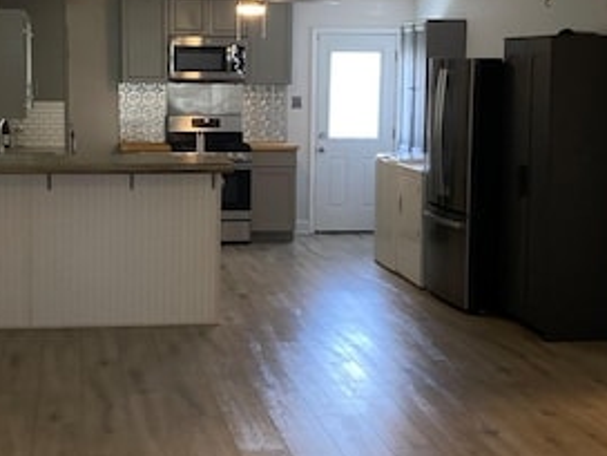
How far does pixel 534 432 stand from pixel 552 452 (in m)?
0.27

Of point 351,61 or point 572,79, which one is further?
point 351,61

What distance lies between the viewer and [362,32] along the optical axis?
11309 mm

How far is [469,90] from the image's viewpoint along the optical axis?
24.7 feet

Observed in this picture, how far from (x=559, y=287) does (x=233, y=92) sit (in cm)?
484

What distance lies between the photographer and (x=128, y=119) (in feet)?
34.4

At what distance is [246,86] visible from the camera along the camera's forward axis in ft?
36.0

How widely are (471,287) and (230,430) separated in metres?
2.96

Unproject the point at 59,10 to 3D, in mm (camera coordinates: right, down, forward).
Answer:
(-2199, -1959, 9794)

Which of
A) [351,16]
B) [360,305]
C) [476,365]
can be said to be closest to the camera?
[476,365]

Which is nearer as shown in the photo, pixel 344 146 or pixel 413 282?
pixel 413 282

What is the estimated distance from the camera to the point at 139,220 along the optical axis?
7.02 m

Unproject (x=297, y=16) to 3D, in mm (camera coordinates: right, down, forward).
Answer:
(-59, -2123, 11090)

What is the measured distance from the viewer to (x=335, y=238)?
11188 millimetres

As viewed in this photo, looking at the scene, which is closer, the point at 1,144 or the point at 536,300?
the point at 536,300

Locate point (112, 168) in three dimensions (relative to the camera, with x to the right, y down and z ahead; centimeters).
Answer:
(-118, -37, 680)

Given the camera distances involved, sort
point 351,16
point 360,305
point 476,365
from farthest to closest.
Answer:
point 351,16
point 360,305
point 476,365

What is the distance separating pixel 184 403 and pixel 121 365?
2.58ft

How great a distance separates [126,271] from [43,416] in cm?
190

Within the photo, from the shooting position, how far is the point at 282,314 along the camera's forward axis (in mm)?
7649

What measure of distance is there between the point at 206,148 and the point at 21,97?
305cm

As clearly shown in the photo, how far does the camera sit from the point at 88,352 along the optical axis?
6488mm

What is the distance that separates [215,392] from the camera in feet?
18.9
